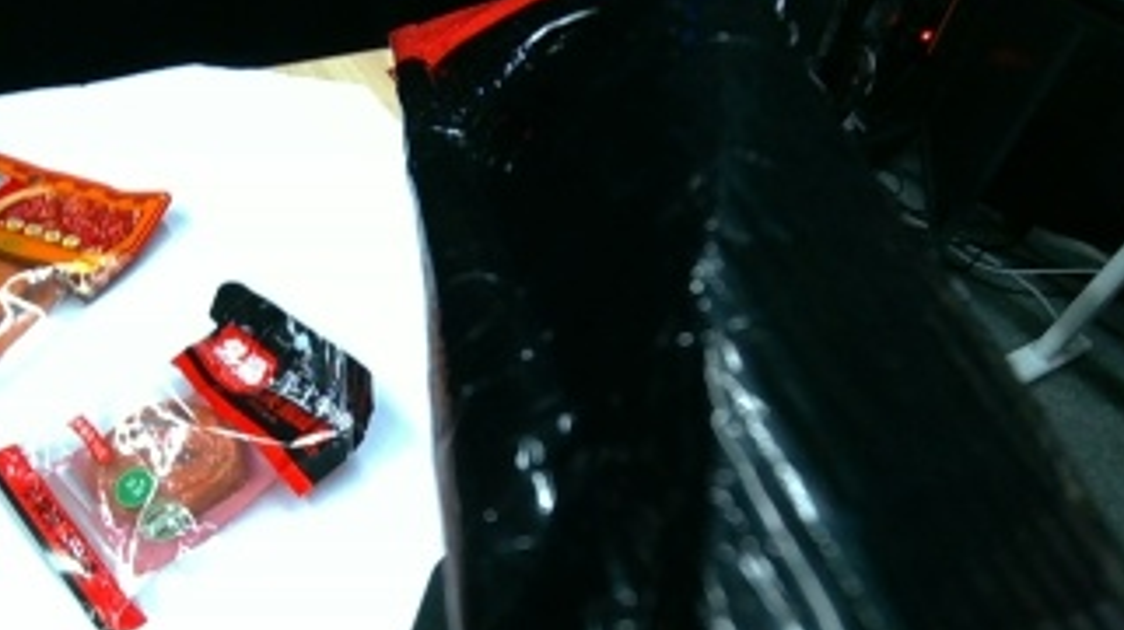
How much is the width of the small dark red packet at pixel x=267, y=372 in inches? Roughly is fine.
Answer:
2 in
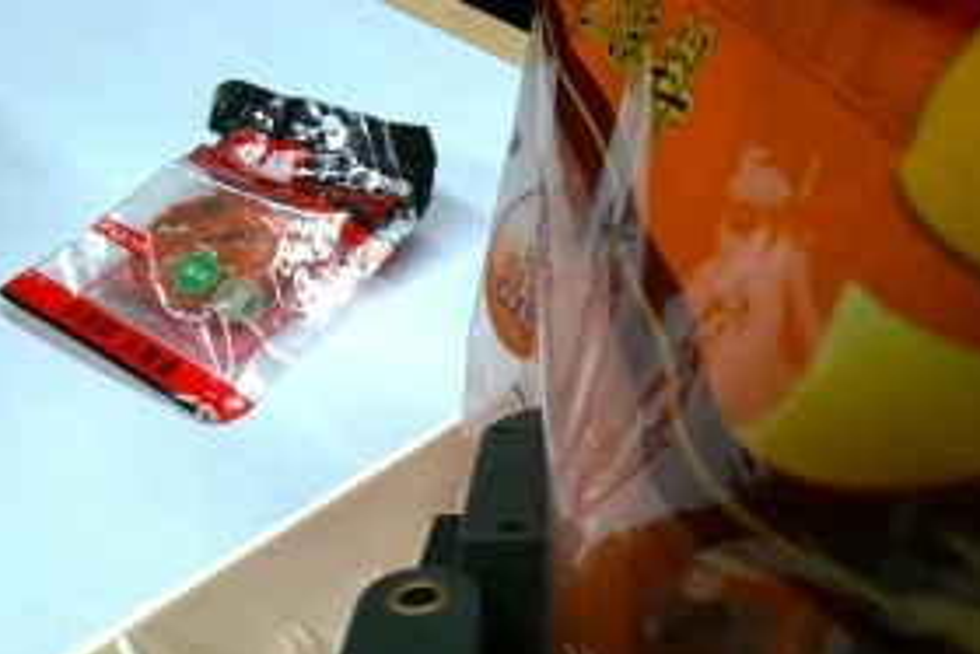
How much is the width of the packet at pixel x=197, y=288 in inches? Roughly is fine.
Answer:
4 in
